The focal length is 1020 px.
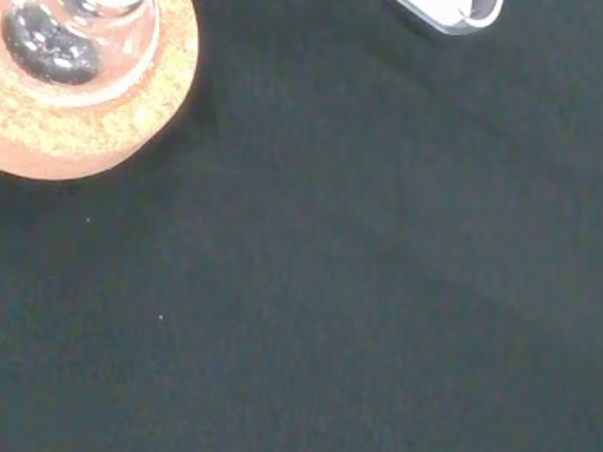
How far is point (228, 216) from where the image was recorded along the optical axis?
331 millimetres

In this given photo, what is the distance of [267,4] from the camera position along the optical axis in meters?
0.35

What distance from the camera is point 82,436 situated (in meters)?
0.30

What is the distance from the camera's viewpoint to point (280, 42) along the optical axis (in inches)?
13.78

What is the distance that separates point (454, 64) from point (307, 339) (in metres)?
0.12

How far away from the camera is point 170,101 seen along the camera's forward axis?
0.30m

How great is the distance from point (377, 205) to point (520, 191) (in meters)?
0.06

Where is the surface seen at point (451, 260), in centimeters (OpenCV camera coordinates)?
(5.4, 1.2, 36.4)

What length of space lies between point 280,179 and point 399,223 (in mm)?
47

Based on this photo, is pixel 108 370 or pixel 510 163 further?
pixel 510 163

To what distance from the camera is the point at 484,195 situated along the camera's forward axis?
37.5cm

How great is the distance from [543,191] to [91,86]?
180 mm

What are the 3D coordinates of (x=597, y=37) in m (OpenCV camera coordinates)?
(0.119, -0.076, 0.411)

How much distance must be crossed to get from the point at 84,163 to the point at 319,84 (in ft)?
0.32

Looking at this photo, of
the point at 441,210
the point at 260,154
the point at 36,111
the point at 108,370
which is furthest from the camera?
the point at 441,210

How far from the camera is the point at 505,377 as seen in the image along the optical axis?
36.4 cm

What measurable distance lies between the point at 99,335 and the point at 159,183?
52 millimetres

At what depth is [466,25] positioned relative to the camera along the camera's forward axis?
1.224 ft

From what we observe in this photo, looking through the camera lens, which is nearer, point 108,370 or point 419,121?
point 108,370

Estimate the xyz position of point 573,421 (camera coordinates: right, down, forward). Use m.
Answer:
(0.100, 0.072, 0.374)

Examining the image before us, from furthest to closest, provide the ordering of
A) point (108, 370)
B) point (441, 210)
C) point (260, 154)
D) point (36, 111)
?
point (441, 210) → point (260, 154) → point (108, 370) → point (36, 111)

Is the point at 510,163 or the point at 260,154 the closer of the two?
the point at 260,154

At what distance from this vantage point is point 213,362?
0.32 m
